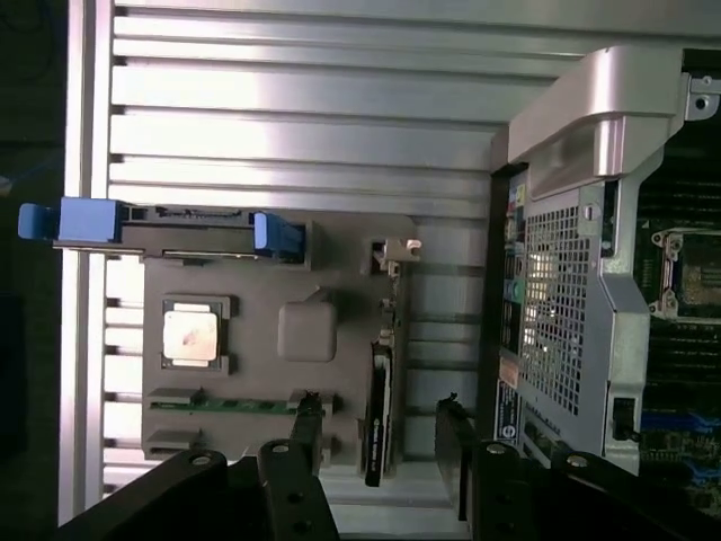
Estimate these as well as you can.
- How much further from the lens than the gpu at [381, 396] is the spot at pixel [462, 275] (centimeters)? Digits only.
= 7.9
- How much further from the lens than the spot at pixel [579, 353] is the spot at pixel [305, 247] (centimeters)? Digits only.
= 9.5
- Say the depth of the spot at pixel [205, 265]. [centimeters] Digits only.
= 36.1
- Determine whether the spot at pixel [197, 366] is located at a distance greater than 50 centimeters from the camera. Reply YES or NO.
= NO
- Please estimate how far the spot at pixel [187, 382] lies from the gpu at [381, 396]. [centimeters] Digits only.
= 17.1
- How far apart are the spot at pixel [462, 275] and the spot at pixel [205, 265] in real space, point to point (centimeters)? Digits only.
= 21.1
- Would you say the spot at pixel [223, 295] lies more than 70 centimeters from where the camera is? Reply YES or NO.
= NO
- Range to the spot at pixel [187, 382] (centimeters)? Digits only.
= 36.2
